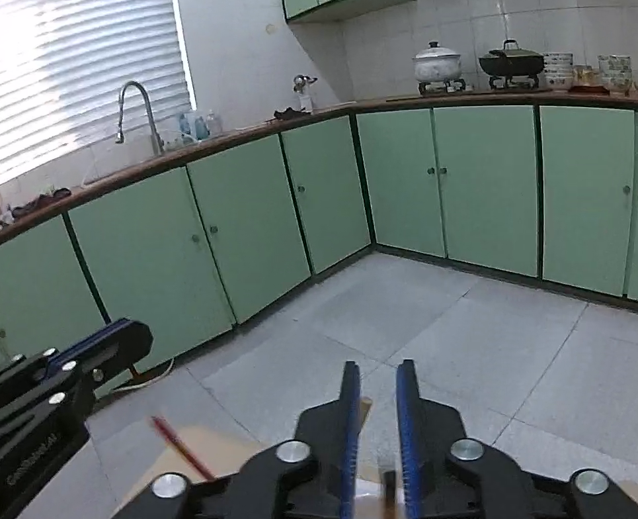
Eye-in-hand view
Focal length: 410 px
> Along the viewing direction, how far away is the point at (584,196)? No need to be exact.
Approx. 119 cm
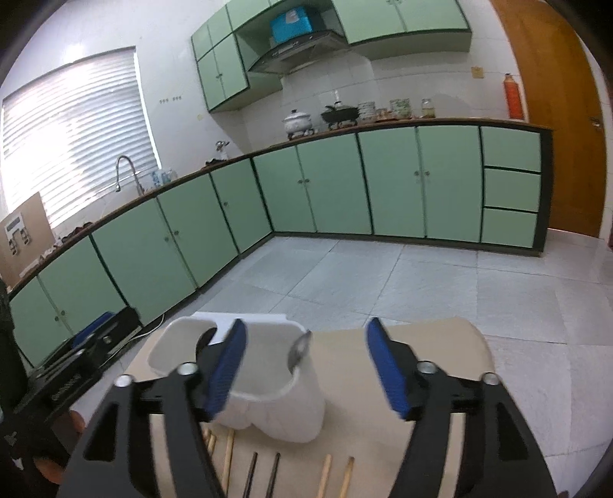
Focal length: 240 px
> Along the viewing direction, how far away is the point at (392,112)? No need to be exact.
Approx. 115 cm
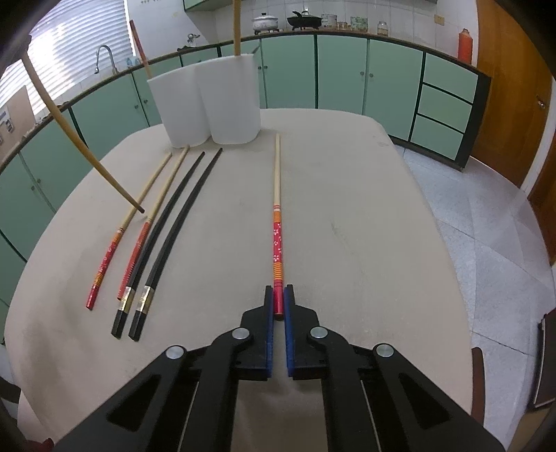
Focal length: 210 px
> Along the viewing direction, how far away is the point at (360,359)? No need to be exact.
Approx. 7 cm
